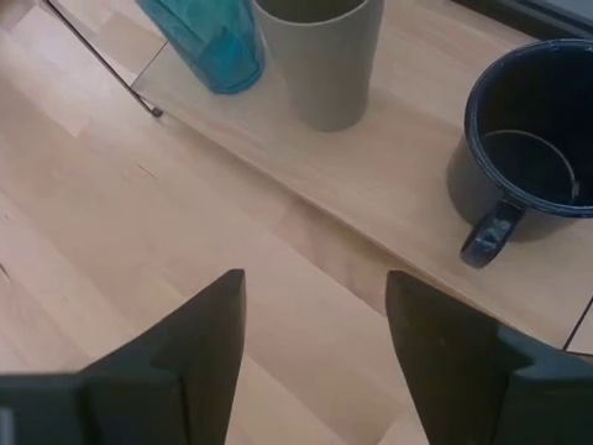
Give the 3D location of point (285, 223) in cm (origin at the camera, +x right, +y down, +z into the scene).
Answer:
(-1.0, 0.1, 36.0)

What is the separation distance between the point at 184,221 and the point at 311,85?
182 mm

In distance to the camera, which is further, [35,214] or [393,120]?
[35,214]

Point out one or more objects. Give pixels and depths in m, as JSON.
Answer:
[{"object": "shelf", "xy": [387, 174], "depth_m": 0.311}, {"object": "dark navy mug", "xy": [566, 129], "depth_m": 0.279}]

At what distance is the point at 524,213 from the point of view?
0.224 m

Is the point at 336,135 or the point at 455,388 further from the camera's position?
the point at 336,135

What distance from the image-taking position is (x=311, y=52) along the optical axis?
0.771 ft

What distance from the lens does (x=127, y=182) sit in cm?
40.0

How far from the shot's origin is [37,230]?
0.400 meters

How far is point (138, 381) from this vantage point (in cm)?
4.1

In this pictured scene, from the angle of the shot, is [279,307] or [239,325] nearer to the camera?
[239,325]

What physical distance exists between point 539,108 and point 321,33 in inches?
6.32

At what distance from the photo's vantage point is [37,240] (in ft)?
1.299

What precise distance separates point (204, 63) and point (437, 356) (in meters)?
0.300

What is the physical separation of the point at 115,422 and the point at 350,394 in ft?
0.992

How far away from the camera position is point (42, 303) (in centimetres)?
37.4

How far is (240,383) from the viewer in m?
0.325

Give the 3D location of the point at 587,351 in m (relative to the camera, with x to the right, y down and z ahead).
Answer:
(0.207, 0.092, 0.288)
